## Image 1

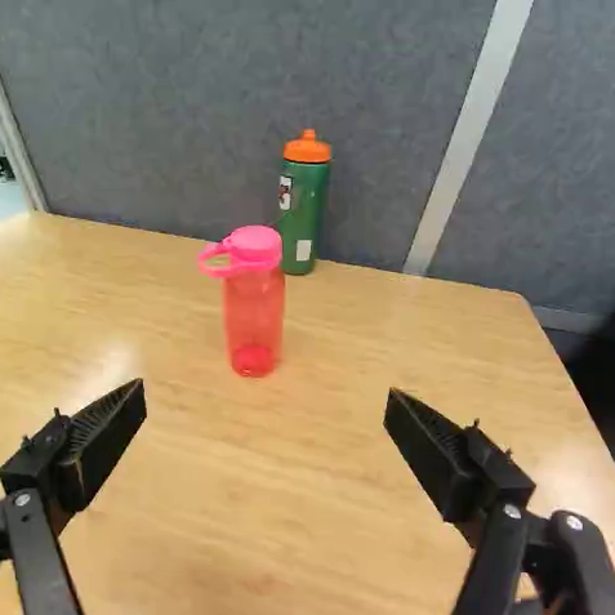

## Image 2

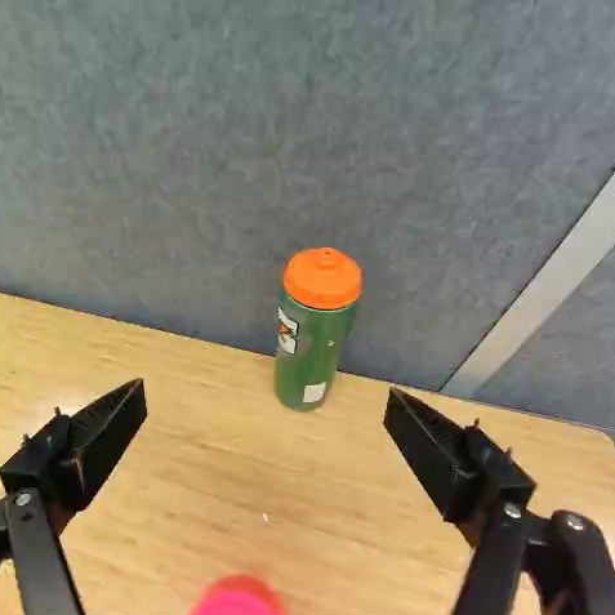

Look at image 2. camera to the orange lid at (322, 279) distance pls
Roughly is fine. 26 centimetres
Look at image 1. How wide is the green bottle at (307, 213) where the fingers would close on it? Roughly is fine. 7 centimetres
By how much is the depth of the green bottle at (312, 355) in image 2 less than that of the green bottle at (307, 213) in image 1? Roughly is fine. 17 centimetres
